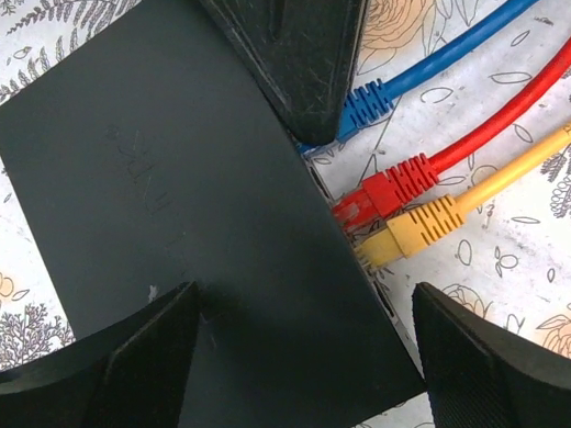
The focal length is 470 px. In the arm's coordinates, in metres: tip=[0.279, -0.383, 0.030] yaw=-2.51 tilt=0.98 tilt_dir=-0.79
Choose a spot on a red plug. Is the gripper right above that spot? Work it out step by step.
Red plug: pixel (399, 184)
Spot straight below the gripper: (308, 287)
Gap right in the image ≈ 0.028 m
Gap up in the image ≈ 0.032 m
Image right, in the arm's axes = (cos(yaw), sin(yaw)) = (cos(-2.51), sin(-2.51)) = (-0.807, -0.590)
Image up, in the arm's axes = (-sin(yaw), cos(yaw)) = (0.590, -0.807)
Move = gap right × image right + gap up × image up = 0.028 × (-0.807, -0.590) + 0.032 × (0.590, -0.807) = (-0.004, -0.042) m
New position = tip + move = (0.279, -0.383) + (-0.004, -0.042) = (0.275, -0.425) m
Length of the move = √((-0.004)² + (-0.042)²) = 0.042 m
Lined up (within 0.02 m)? 0.042 ≥ 0.02, so no
